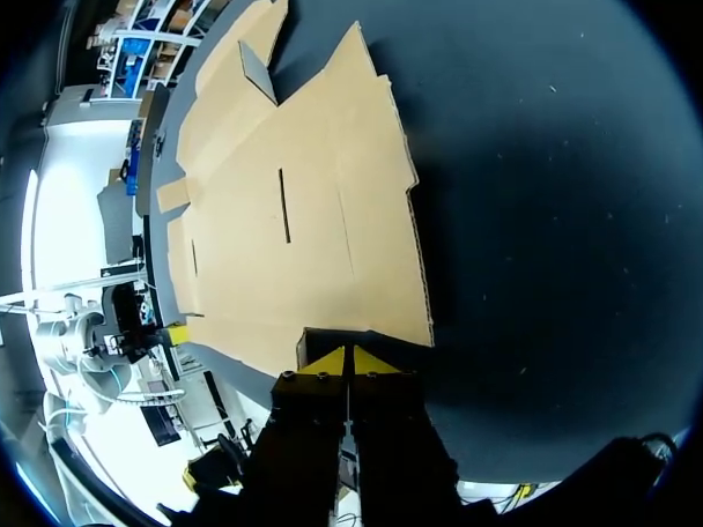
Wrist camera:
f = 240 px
Query: From the camera's viewpoint, is pixel (214,363) closer in than pixel (322,348)? Yes or no?
Result: No
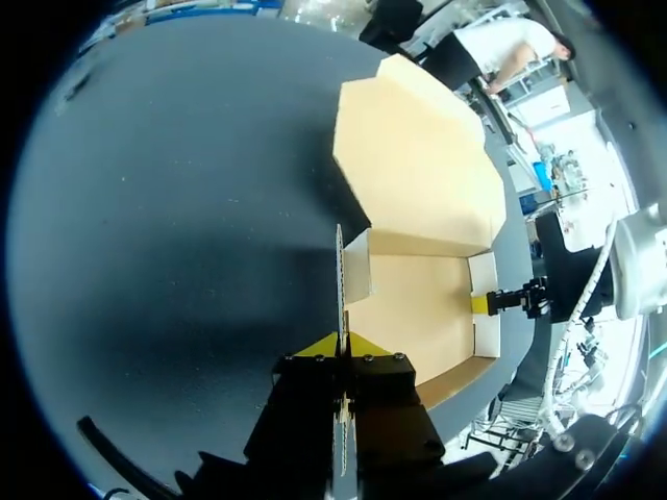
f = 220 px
Query: From the camera's viewpoint, is pixel (356,198) closer in than pixel (389,305)? Yes or no?
Result: Yes
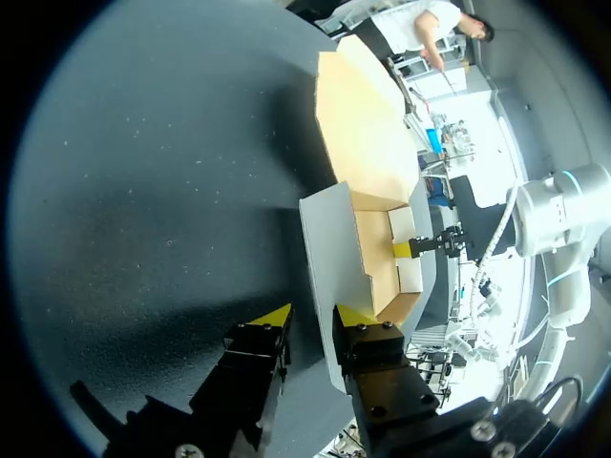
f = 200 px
Query: From the camera's viewpoint, is pixel (356,98) closer in than pixel (177,301)? Yes or no?
Result: No
